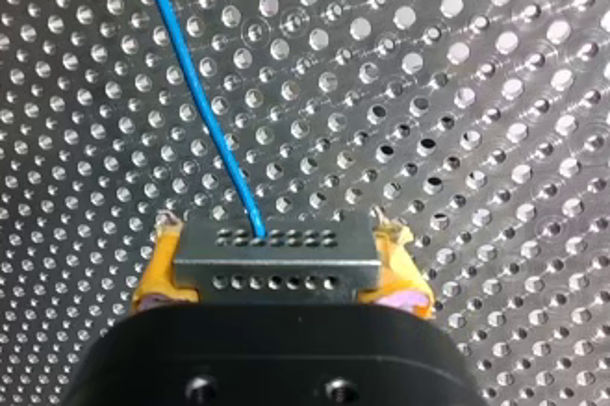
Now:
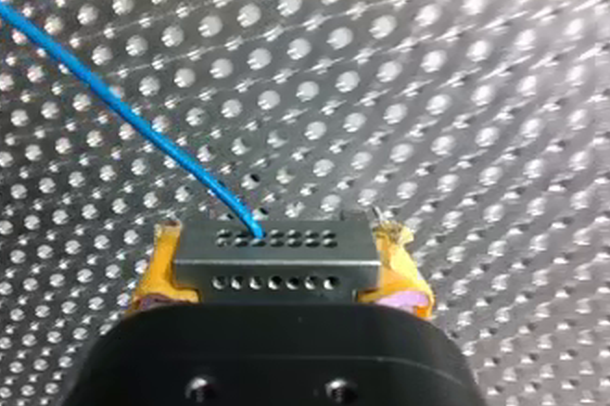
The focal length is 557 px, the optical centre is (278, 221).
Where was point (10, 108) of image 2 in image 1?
[351, 14]
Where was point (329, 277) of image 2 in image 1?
moved
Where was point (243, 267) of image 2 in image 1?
moved
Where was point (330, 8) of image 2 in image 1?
out of view
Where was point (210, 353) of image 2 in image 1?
on the gripper
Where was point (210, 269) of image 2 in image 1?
moved
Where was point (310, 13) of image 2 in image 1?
out of view
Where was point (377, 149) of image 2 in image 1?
out of view
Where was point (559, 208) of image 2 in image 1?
out of view
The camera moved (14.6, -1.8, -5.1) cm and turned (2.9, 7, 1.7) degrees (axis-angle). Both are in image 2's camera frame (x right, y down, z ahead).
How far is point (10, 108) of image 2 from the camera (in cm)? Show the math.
In image 1: (351, 14)
Lens distortion: small
Corrected for the turn = (351, 14) rotated by (-2.9, -7, -1.7) degrees = (276, 46)
Disparity in x = 276 - 10 = 266 px
Pixels from centre = 276 - 278 = -2 px
Depth = (focal length * move right - pixels from centre * move ahead) / disparity = (557 * 14.6 - (-2) * (-5.1)) / 266 = (8132.2 - 10.2) / 266 = 8122 / 266 = 30.5 cm
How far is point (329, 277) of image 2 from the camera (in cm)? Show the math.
In image 1: it moved, so can't triangulate
Depth by eye ~ 11.3 cm
